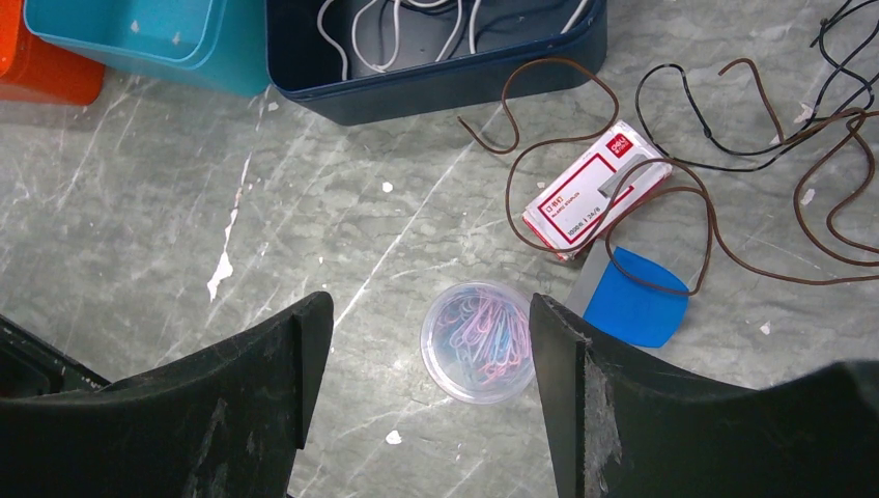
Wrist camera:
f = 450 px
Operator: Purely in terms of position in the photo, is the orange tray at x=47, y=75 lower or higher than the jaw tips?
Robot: Higher
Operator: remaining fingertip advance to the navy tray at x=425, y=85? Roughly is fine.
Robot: Around 14 cm
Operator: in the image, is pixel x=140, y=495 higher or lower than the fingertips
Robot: Lower
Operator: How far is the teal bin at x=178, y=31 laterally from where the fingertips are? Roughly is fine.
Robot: Left 21 cm
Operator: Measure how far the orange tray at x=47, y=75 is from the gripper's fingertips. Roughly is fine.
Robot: Around 40 cm
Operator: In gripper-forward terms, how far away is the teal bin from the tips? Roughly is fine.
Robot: Around 28 cm
